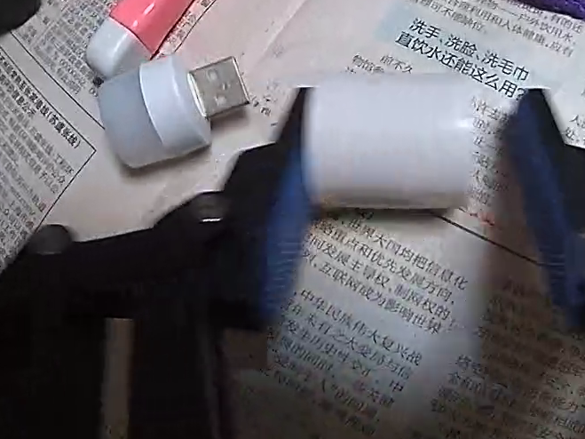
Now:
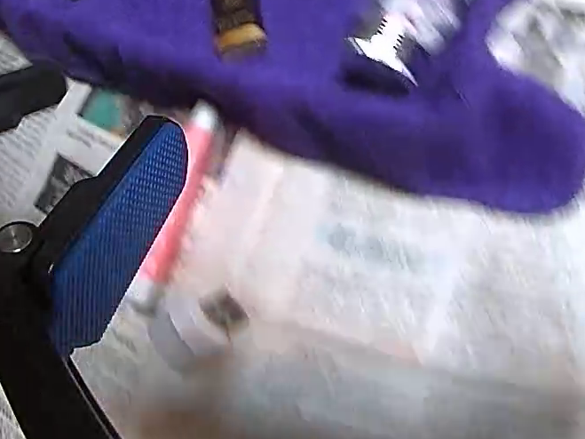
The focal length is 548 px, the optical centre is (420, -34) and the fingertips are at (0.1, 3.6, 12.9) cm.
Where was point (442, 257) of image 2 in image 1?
[547, 78]
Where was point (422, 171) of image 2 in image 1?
out of view
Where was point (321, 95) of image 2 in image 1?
out of view
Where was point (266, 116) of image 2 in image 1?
out of view
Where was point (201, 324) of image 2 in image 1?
[185, 104]
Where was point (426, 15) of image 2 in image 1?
out of view
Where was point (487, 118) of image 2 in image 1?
out of view
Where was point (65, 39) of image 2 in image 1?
out of view
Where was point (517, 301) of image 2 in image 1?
out of view
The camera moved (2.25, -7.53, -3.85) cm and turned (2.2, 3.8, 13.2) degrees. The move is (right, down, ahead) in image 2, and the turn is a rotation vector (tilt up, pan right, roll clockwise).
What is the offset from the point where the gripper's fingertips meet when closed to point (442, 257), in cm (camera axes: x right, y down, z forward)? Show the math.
Same point in image 1: (547, 78)
Lens distortion: too large to triangulate
Depth by eye: about 17.3 cm
Right of the camera: about 0.8 cm
Down from the camera: about 10.2 cm
Offset = (right, down, depth) - fingertips = (0.8, 10.2, 17.3) - (0.1, 3.6, 12.9) = (0.7, 6.6, 4.4) cm
Would the fingertips close on that exact spot? no
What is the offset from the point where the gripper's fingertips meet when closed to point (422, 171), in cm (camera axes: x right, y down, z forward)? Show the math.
Same point in image 1: out of view, so can't triangulate
Depth by eye: about 17.9 cm
Right of the camera: about 0.1 cm
Down from the camera: about 7.0 cm
Offset = (right, down, depth) - fingertips = (0.1, 7.0, 17.9) - (0.1, 3.6, 12.9) = (0.0, 3.4, 5.0) cm
Would the fingertips close on that exact spot? no
